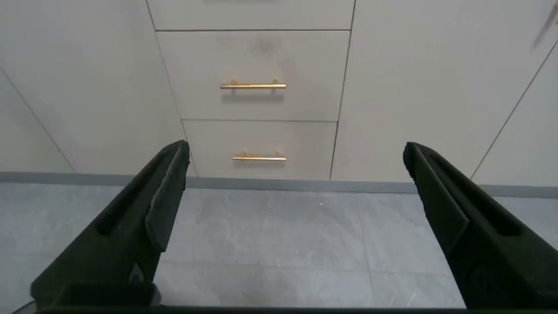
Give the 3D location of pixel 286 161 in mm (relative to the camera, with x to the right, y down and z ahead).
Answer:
(30, 22, 914)

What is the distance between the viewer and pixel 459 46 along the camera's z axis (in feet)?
2.165

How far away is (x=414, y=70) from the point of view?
0.702 m

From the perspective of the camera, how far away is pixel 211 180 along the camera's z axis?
39.54 inches

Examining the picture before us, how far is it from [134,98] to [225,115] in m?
0.248

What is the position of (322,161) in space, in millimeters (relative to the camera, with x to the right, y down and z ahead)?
(144, 22, 912)

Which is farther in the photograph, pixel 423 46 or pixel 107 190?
pixel 107 190

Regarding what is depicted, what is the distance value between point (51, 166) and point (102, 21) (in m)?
0.649

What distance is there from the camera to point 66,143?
911 millimetres

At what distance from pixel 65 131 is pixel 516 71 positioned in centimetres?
127.2

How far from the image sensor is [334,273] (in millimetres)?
788

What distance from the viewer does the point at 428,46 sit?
0.659 meters

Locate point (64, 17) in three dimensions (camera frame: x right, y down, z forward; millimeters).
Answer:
(-471, -305, 626)

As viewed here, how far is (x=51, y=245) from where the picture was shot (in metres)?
0.879

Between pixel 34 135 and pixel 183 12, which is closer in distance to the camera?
pixel 183 12

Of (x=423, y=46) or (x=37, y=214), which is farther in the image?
(x=37, y=214)

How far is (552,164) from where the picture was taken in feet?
2.975

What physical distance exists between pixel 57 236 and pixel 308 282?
0.802 metres

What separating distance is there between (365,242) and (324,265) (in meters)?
0.145

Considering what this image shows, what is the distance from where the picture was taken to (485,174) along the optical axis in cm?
96.1

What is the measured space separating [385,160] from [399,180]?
4.79 inches
